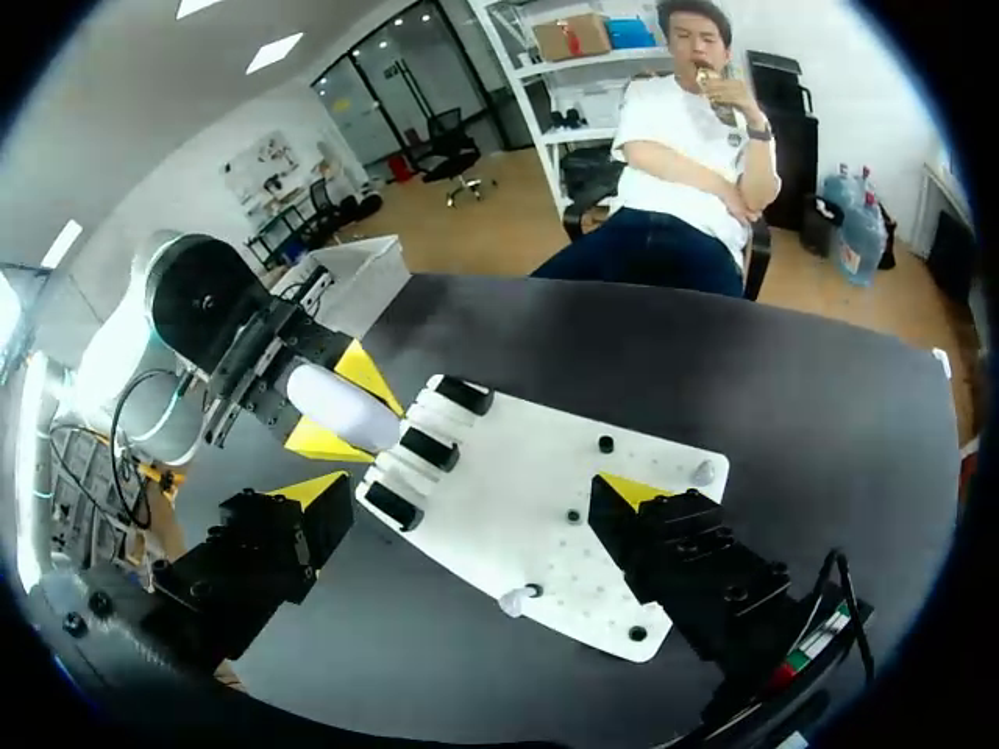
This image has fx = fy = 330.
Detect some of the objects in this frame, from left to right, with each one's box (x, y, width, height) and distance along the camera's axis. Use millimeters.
1. white plastic bin: [272, 236, 139, 103]; 462 mm
2. black office chair: [301, 178, 46, 72]; 2982 mm
3. white plastic board: [357, 376, 372, 286]; 234 mm
4. black office chair: [417, 108, 65, 100]; 2483 mm
5. white metal shelf: [542, 126, 75, 19]; 1438 mm
6. black office chair: [562, 147, 209, 154]; 1594 mm

